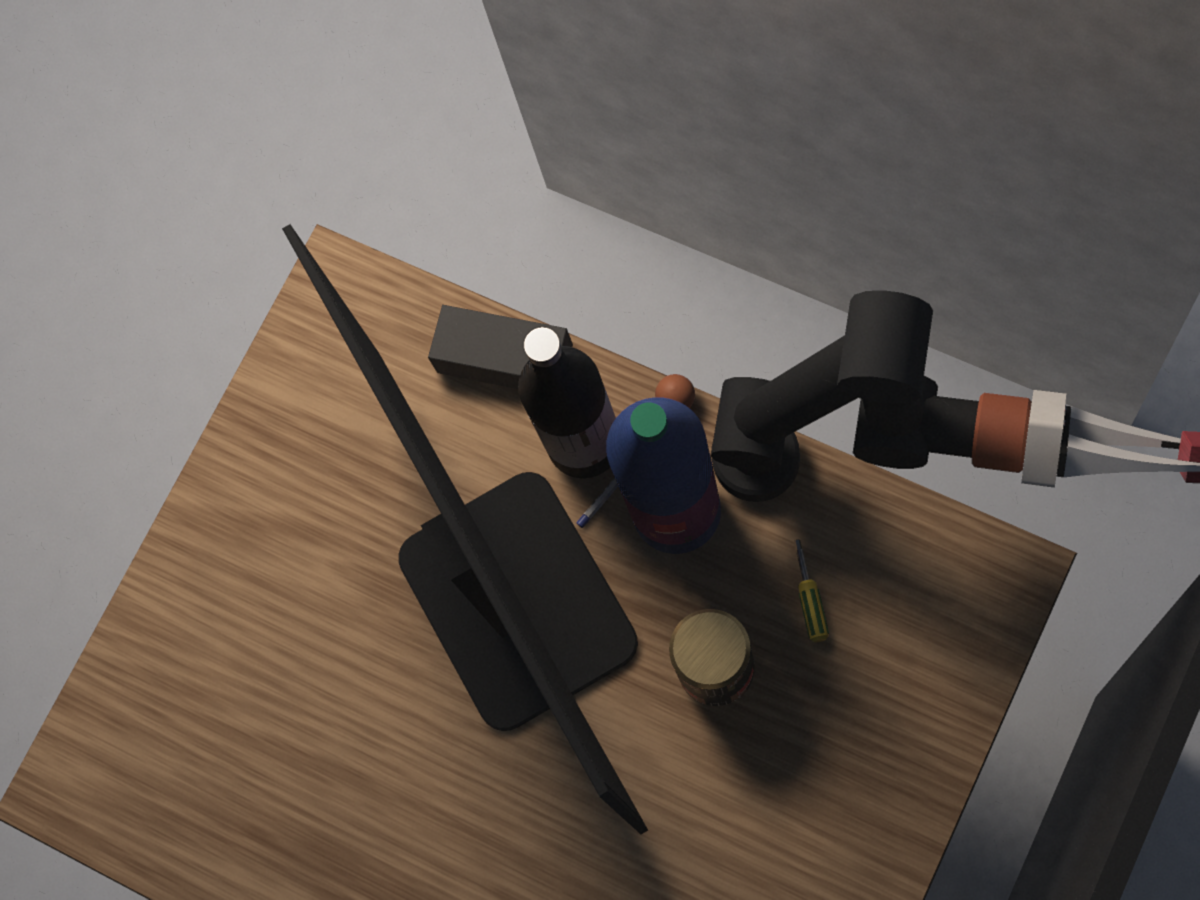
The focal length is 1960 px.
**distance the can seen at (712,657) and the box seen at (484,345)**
roughly 0.40 meters

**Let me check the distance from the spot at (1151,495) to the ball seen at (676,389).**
Close to 0.91 meters.

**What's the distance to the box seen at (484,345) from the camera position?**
Depth: 1.94 meters.

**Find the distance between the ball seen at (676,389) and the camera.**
The camera is 1.92 meters from the ball seen at (676,389).

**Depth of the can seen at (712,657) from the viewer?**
It's about 1.77 meters away.

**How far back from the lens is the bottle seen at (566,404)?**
About 1.75 meters.

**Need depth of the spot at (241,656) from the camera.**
That's 1.94 meters.

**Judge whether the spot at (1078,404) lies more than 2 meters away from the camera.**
Yes

